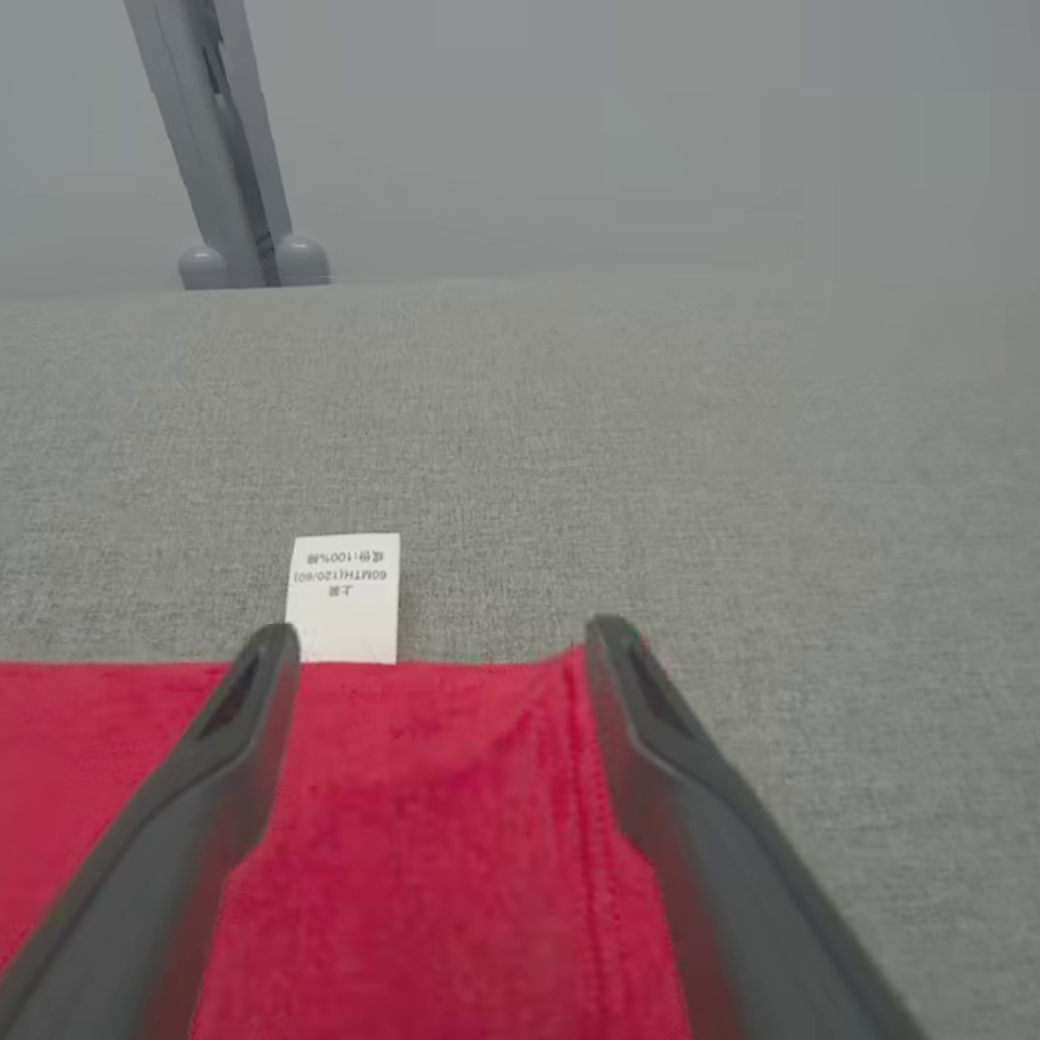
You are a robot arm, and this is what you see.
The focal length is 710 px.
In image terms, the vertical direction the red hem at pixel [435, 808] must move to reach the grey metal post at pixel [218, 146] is up.
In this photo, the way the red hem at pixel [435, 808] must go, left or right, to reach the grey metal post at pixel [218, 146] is left.
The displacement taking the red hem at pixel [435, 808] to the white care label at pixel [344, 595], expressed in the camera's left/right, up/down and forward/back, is 2 centimeters left, 4 centimeters up and 2 centimeters forward.
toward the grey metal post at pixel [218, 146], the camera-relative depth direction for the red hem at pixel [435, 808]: farther
